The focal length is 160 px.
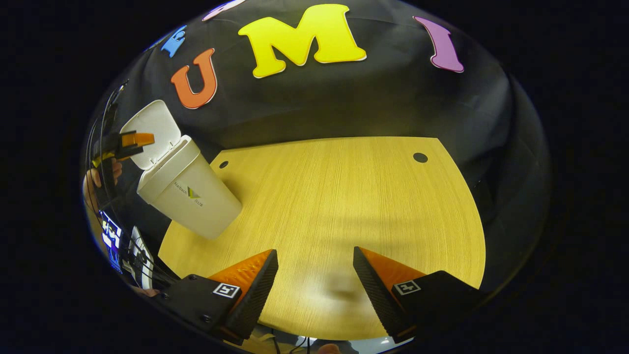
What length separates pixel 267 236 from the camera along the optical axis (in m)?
0.388

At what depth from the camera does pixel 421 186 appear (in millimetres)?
389

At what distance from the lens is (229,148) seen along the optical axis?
0.743 metres

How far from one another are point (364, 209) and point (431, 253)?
0.225m

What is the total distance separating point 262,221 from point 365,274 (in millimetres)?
375

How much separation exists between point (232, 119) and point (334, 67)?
475mm

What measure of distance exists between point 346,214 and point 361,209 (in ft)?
0.137

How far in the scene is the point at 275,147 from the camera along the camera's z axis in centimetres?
69.6

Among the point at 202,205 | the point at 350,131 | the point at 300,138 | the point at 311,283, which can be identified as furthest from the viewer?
the point at 300,138

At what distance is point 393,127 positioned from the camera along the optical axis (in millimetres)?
512

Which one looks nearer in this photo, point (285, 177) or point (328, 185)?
point (328, 185)

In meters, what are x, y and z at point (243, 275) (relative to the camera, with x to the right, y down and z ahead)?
(-0.054, 0.080, 0.089)

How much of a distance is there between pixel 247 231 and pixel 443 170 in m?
0.663

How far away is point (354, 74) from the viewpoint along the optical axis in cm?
35.7

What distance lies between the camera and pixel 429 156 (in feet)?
1.498

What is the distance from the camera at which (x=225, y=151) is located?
2.630 ft

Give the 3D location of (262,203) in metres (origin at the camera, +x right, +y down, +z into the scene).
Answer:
(-0.166, 0.077, 0.472)

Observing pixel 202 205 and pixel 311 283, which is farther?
pixel 202 205

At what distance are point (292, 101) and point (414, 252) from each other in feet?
2.044

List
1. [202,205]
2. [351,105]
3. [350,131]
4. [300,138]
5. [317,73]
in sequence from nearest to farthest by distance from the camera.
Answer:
[202,205] → [317,73] → [351,105] → [350,131] → [300,138]

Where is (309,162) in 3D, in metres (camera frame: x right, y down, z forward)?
(-0.020, -0.078, 0.565)

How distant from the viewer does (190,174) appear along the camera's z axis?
0.927 ft

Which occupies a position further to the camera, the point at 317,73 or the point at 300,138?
the point at 300,138
